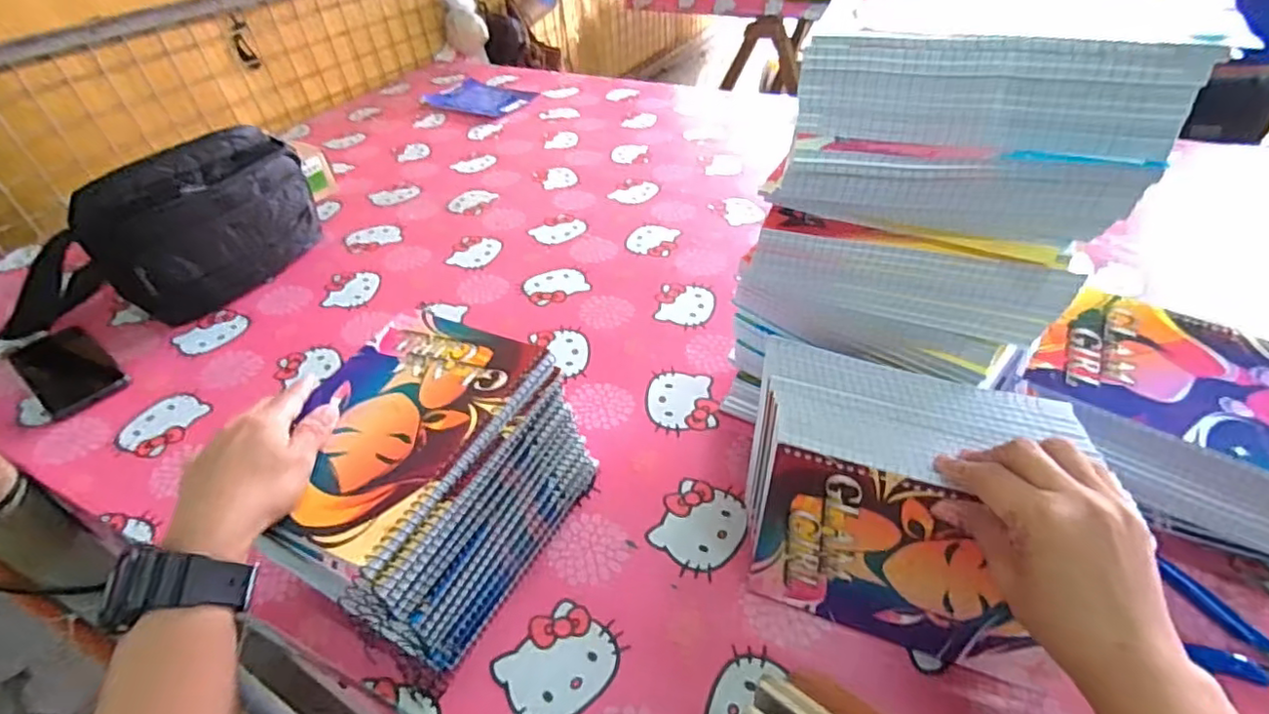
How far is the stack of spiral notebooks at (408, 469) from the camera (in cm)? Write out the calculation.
Edge pixels: (529, 343), (334, 602)
True span ≈ 24.8 cm
Span in pixels = √((529 − 334)² + (602 − 343)²) = 324 px
Focal length ≈ 600 px
Depth = focal length × true span ÷ span in pixels = 600 × 24.8 ÷ 324 = 45.9 cm
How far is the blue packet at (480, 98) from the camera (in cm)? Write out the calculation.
Edge pixels: (423, 102), (536, 93)
True span ≈ 24.7 cm
Span in pixels = √((536 − 423)² + (102 − 93)²) = 113 px
Depth = focal length × true span ÷ span in pixels = 600 × 24.7 ÷ 113 = 131.2 cm
